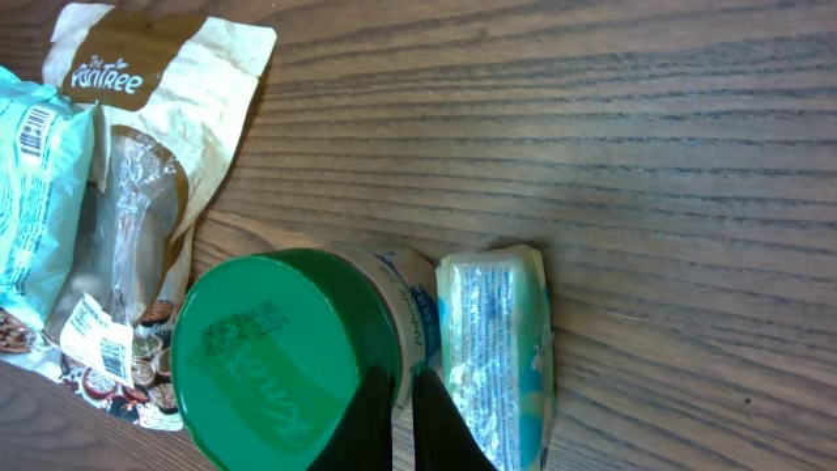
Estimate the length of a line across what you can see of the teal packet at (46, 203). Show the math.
Real size ~ 12.7 cm
Edge pixels: (46, 85), (46, 317)
Size in pixels = 317 - 85 = 232 px
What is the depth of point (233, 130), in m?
0.216
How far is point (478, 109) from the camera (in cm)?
17.6
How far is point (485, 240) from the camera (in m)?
0.175
